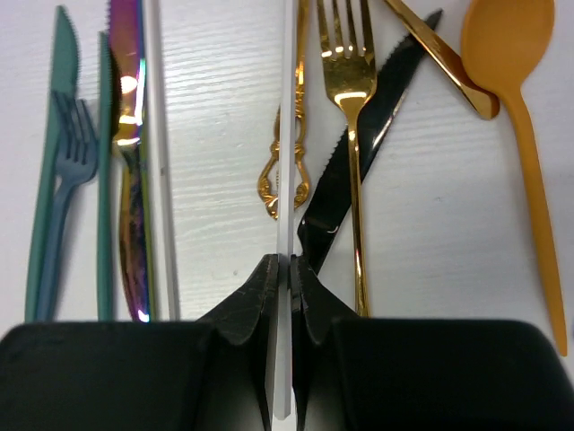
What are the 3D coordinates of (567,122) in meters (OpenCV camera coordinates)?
(0.125, -0.040, 0.154)

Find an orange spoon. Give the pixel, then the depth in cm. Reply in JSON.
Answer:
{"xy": [508, 36], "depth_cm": 14.5}

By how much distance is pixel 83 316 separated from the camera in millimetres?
206

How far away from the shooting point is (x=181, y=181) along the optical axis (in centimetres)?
18.3

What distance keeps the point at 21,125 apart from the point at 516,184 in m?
0.253

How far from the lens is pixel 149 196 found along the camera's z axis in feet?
0.611

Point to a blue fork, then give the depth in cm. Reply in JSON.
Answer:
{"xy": [73, 144], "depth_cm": 18.6}

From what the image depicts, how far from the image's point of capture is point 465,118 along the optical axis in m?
0.159

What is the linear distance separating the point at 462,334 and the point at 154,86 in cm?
18.0

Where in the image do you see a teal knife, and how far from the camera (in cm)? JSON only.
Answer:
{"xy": [56, 108], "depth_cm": 18.4}

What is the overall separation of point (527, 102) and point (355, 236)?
9.7 centimetres

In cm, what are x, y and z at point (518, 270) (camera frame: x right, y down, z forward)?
(11.4, 2.7, 16.9)

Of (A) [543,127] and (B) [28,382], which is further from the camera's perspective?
(A) [543,127]

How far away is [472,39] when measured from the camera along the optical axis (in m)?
0.148

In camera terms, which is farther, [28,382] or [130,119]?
[130,119]

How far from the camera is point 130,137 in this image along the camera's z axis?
7.09 inches

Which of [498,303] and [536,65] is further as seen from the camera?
[498,303]

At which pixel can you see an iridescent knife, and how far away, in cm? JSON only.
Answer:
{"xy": [128, 90], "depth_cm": 17.6}

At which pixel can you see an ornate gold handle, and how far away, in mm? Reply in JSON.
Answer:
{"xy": [267, 184], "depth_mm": 177}

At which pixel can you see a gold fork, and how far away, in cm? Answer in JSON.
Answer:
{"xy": [345, 81], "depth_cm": 16.1}

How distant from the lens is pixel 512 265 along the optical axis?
16.9 cm

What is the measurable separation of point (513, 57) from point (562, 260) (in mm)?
97

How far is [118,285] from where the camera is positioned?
0.199 m
